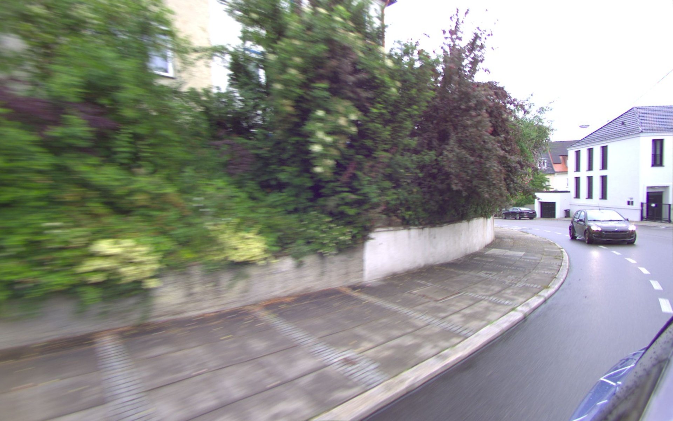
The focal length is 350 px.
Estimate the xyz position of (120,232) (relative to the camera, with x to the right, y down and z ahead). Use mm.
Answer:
(-2217, 263, 3653)

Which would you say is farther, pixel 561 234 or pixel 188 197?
pixel 561 234

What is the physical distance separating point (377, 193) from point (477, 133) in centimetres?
240

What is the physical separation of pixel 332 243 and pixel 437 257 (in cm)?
386

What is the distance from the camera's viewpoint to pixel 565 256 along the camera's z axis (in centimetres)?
1050

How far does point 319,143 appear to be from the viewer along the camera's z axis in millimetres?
4906

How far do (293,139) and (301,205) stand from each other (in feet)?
3.51

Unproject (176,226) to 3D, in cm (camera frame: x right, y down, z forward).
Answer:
(-195, 24, 436)

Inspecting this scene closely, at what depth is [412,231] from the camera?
294 inches

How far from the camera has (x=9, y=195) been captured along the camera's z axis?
3134 millimetres

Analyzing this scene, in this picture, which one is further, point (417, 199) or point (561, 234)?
point (561, 234)

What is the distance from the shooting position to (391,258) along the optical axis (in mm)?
6883

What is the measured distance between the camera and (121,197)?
4062 millimetres

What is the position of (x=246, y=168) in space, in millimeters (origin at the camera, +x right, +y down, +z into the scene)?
(-1534, -653, 6235)

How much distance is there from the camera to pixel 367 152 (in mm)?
5972

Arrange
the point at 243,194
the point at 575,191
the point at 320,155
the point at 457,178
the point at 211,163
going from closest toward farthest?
the point at 320,155 → the point at 243,194 → the point at 211,163 → the point at 457,178 → the point at 575,191

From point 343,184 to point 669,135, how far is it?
38.2m

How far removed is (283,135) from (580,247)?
515 inches

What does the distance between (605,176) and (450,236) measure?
36.5 m

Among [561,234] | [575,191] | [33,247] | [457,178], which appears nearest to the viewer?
[33,247]

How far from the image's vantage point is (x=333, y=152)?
5.89 metres

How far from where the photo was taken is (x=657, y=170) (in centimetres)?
3035

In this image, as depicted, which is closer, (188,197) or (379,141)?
(188,197)
